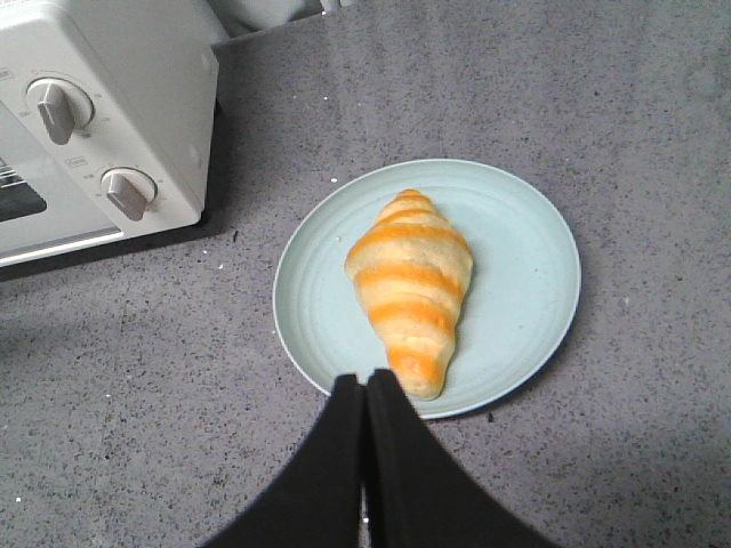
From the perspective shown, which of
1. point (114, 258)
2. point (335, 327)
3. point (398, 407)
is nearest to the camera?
point (398, 407)

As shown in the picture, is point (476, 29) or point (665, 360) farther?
point (476, 29)

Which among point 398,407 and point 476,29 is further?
point 476,29

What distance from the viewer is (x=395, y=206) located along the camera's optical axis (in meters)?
0.390

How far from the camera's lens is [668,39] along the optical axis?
1.571 feet

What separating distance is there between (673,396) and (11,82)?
421 millimetres

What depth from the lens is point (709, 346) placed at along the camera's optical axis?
0.324 metres

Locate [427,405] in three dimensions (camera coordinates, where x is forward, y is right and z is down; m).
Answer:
(0.332, 0.034, 0.085)

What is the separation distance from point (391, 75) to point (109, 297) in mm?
320

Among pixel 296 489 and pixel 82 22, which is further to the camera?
pixel 82 22

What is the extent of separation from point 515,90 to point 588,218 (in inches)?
5.97

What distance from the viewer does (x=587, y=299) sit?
1.173 feet

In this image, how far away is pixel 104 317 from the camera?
0.437 metres

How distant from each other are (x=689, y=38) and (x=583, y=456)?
1.219 ft

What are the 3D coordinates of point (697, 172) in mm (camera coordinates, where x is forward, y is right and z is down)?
(394, 229, -62)

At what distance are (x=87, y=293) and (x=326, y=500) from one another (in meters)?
0.445

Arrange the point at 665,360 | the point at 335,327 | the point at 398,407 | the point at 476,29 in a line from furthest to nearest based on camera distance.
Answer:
1. the point at 476,29
2. the point at 335,327
3. the point at 665,360
4. the point at 398,407

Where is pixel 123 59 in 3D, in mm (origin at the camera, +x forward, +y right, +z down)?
(368, -160, -132)

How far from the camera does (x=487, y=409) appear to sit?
331 mm

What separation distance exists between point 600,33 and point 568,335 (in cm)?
30.6

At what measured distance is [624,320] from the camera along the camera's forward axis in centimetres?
34.4

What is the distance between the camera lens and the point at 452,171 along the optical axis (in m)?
0.417

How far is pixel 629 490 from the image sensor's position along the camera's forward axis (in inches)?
11.46
